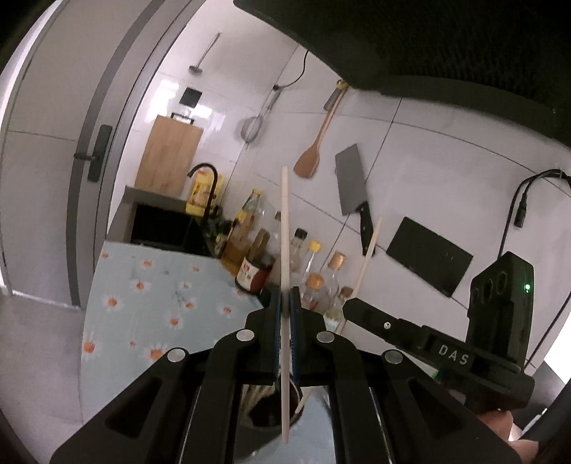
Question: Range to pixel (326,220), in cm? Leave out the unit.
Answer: 58.3

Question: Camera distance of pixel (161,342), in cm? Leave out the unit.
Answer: 34.2

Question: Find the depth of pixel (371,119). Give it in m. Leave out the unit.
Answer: 0.510

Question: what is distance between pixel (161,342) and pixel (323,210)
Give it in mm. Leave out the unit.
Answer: 507

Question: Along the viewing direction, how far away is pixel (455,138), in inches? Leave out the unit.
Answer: 13.1

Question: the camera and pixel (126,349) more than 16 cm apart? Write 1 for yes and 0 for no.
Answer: 1

